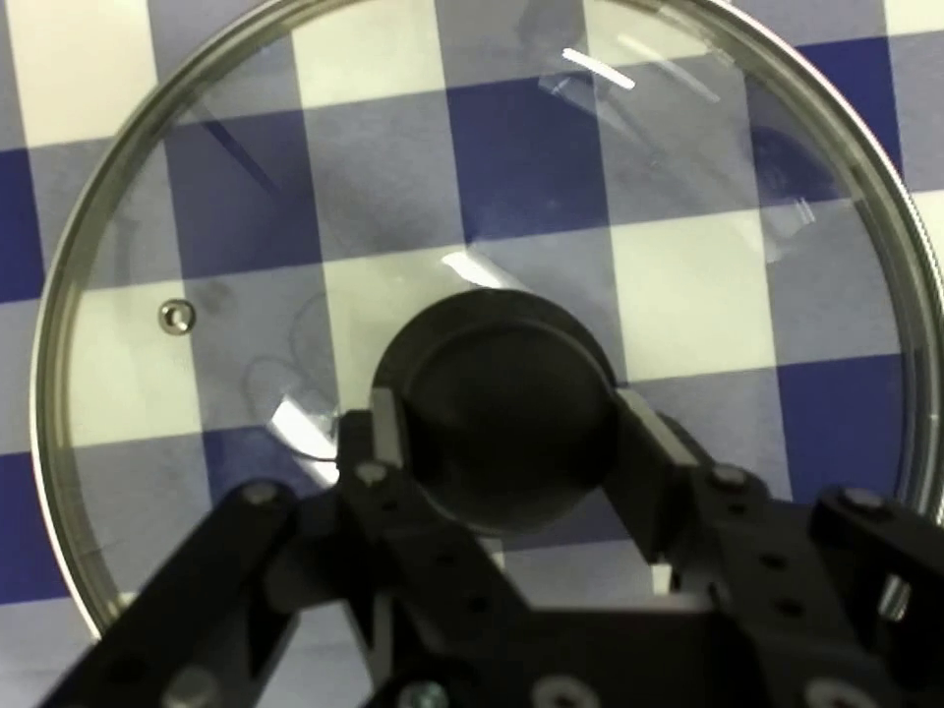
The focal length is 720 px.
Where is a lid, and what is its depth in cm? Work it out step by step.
Position in the image: (393, 153)
Opposite edges: (38, 336), (916, 217)
Size in pixels = sqrt((916 - 38)^2 + (336 - 217)^2) = 886 px
Actual size: about 24.5 cm
Depth = focal length * actual size / size in pixels = 720 * 24.5 / 886 = 19.9 cm
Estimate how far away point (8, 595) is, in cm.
21.7
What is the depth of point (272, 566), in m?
0.106
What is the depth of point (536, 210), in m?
0.204
